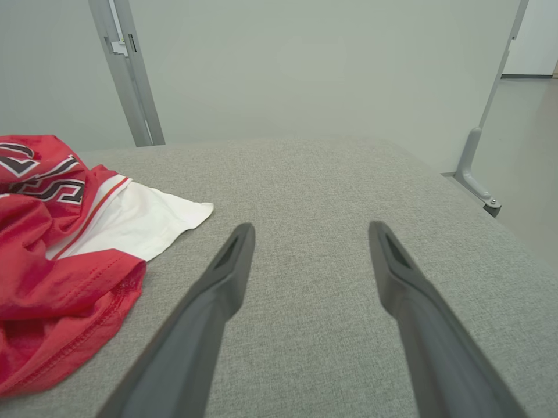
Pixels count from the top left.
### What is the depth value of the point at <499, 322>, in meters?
The range from the camera to the point at <499, 322> is 0.200 m.

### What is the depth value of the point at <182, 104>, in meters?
The range from the camera to the point at <182, 104> is 0.709 m.

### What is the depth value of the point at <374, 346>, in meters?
The range from the camera to the point at <374, 346> is 0.189 m.

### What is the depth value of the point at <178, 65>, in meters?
The range from the camera to the point at <178, 65> is 0.655 m.

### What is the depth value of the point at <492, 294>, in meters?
The range from the camera to the point at <492, 294> is 0.221 m.

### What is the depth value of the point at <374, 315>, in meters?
The range from the camera to the point at <374, 315> is 0.209 m.

